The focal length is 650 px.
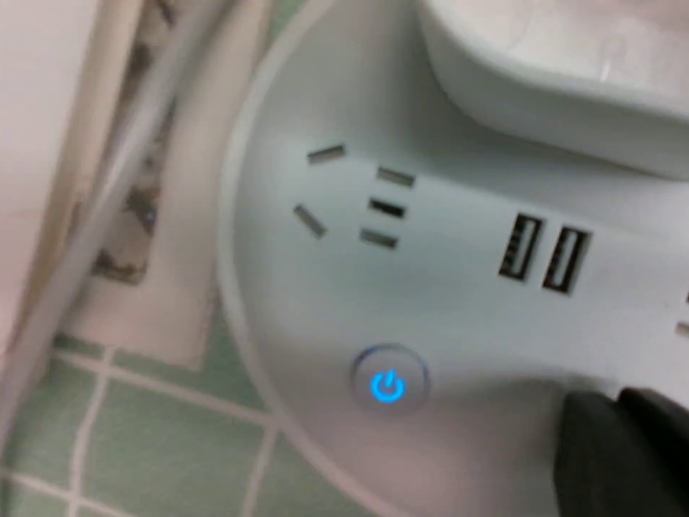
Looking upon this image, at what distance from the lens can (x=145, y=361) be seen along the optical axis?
0.556 feet

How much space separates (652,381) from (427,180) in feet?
0.192

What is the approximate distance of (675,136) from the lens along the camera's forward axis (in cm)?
7.8

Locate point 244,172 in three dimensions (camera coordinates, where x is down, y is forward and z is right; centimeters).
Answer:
(-1.7, 13.2, -2.0)

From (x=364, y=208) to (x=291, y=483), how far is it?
0.080 metres

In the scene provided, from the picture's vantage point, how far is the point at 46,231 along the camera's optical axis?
133 mm

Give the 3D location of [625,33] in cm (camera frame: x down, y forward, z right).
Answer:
(-4.2, 12.1, 5.2)

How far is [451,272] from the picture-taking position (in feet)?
0.415

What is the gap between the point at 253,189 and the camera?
0.132 meters

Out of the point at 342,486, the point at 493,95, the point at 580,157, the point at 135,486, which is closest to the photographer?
the point at 493,95

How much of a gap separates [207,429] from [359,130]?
0.296ft

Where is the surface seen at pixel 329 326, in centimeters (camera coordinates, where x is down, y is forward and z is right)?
(1.4, 13.3, -0.3)

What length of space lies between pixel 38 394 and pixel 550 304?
134mm

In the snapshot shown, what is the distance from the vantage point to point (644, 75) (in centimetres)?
12.1

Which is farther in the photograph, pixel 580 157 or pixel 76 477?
pixel 76 477

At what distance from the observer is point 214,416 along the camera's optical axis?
168mm

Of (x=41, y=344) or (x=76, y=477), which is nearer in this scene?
(x=41, y=344)

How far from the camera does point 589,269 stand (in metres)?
0.122

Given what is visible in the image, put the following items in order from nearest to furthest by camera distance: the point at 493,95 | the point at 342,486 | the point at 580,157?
the point at 493,95, the point at 580,157, the point at 342,486

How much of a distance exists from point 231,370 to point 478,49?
0.118m

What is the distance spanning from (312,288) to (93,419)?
81 mm

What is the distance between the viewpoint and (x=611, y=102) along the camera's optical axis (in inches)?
2.72

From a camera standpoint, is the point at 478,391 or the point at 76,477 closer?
the point at 478,391
